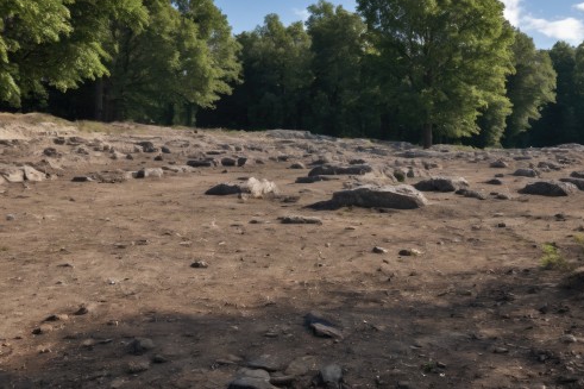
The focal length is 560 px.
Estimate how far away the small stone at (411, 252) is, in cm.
697.1
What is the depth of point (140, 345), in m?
3.986
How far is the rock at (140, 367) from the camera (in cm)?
368.2
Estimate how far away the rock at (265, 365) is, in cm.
371.9
